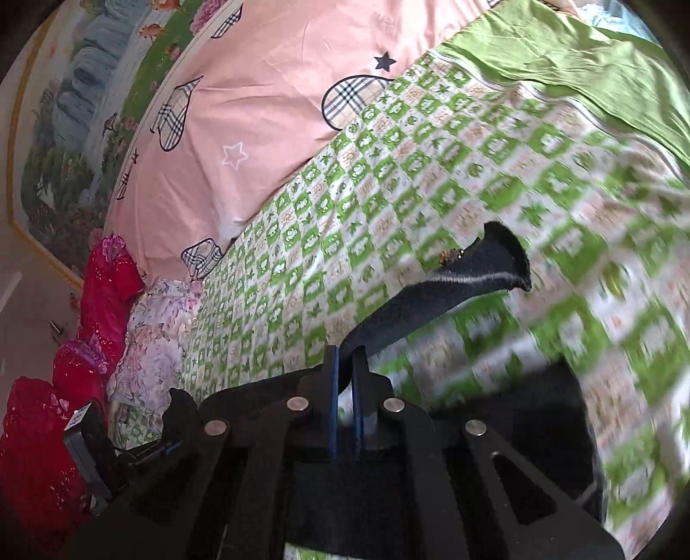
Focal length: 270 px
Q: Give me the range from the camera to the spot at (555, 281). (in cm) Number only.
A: 12.0
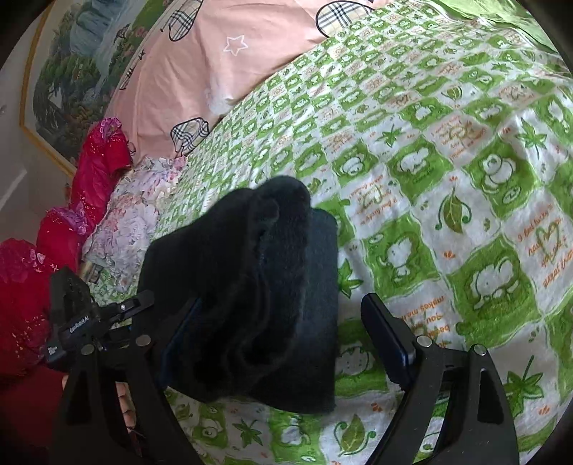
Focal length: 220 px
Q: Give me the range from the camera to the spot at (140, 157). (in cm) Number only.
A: 63.5
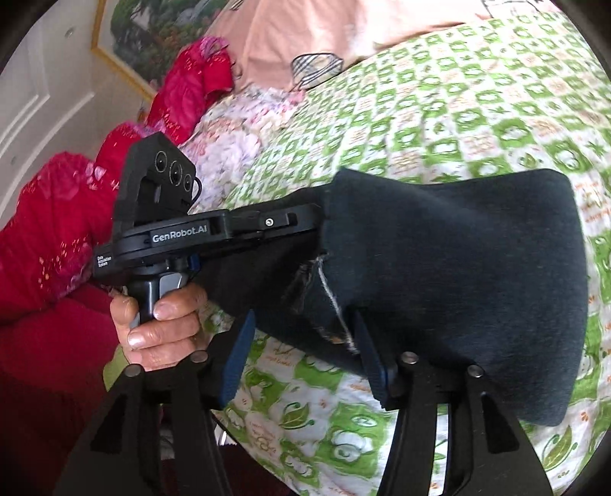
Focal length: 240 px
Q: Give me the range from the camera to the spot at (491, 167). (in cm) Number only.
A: 12.9
